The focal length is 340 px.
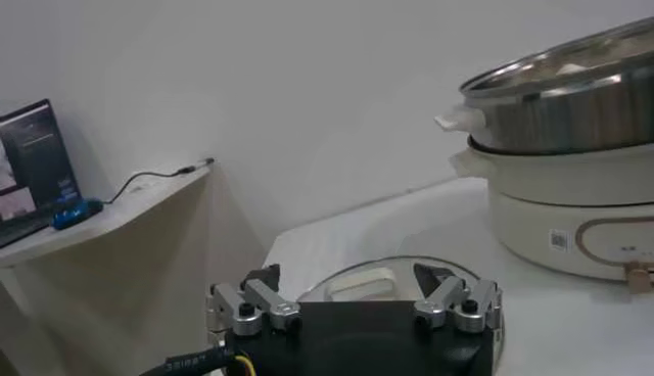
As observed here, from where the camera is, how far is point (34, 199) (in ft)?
2.49

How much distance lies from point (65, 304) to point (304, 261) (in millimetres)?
775

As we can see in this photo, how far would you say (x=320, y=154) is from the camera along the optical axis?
29.48 inches

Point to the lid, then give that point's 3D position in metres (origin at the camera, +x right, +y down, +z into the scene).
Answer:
(361,281), at (0.036, 0.104, 0.385)

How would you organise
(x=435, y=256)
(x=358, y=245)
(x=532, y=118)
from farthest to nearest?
(x=358, y=245) → (x=435, y=256) → (x=532, y=118)

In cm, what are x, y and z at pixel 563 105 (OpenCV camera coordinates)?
(20.5, -7.5, 29.1)

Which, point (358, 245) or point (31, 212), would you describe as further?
point (31, 212)

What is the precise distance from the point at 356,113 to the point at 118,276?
2.462ft

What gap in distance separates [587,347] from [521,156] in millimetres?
179

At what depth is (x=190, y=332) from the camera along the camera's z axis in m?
0.92

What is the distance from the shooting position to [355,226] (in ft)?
2.25

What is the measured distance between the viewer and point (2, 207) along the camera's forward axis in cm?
77.2

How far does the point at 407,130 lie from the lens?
0.72 metres

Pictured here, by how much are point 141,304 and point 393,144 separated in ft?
2.59

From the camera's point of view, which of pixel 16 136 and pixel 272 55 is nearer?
pixel 272 55

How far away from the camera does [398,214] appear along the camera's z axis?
26.47 inches

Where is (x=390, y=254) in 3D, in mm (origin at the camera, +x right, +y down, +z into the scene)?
(97, 102, 537)

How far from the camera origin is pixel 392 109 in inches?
27.88
